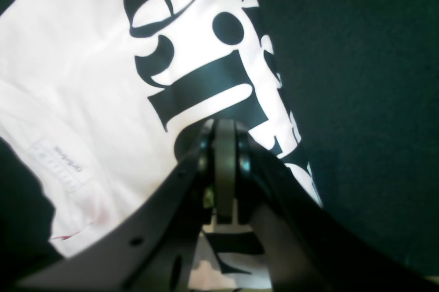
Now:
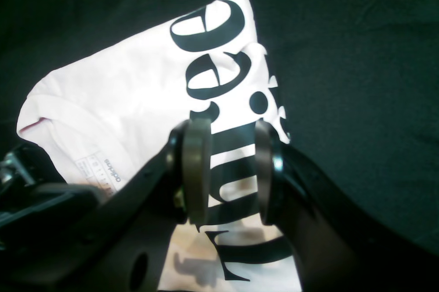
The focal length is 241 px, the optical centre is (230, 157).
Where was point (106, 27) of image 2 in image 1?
out of view
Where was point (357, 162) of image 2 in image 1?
[386, 109]
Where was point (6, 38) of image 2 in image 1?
out of view
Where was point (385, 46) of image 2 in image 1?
out of view
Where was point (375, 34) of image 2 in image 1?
out of view
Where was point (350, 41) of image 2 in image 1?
out of view
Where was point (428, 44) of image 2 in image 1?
out of view
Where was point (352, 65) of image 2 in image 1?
out of view
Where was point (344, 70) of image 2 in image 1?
out of view
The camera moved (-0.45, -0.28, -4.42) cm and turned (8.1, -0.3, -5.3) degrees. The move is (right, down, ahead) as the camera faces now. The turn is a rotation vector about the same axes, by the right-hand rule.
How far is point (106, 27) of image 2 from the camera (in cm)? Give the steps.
Same point in image 1: out of view, so can't triangulate
Depth ≈ 24.5 cm
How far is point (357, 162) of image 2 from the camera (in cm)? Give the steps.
Same point in image 1: (386, 109)
Lens distortion: small
With the camera's turn undone = (386, 109) rotated by (-8.1, 0.3, 5.3) degrees = (388, 158)
Shift in x = 388 - 357 = 31 px
Pixels from centre = 388 - 230 = 158 px
Depth = (focal length * move right - pixels from centre * move ahead) / shift = (241 * (-0.45) - 158 * (-4.42)) / 31 = (-108.45 - (-698.36)) / 31 = 589.91 / 31 = 19.0 cm
